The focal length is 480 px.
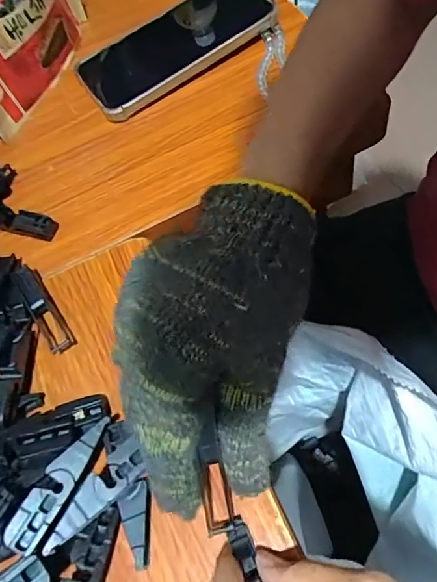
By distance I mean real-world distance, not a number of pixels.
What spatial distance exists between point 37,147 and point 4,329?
16.5 cm

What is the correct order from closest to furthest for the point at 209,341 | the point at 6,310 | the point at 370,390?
the point at 209,341, the point at 6,310, the point at 370,390

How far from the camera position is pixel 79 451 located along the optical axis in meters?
0.250

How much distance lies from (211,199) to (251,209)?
0.094ft

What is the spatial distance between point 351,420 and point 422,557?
142mm

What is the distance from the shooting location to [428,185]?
1.297ft

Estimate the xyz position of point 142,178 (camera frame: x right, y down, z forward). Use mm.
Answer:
(-56, -83, 354)

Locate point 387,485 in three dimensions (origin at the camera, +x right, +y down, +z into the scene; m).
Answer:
(0.150, 0.171, 0.444)

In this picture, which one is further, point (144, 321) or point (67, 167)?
point (67, 167)

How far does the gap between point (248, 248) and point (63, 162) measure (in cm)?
22.7

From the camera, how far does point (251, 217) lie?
0.219 m

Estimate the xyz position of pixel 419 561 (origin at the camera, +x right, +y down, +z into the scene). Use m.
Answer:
(0.165, 0.221, 0.416)

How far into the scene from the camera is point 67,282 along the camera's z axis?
32.2 centimetres

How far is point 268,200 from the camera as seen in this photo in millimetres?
219

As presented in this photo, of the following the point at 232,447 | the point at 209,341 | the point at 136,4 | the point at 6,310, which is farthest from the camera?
the point at 136,4

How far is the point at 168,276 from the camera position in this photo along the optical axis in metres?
0.214

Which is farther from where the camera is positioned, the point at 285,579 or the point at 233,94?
the point at 233,94

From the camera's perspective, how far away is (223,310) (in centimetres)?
19.7

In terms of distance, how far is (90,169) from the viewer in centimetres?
36.7

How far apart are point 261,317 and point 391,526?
1.147ft

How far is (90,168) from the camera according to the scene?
36.6 cm

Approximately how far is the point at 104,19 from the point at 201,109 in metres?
0.174

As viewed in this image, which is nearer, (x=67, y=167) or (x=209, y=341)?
(x=209, y=341)
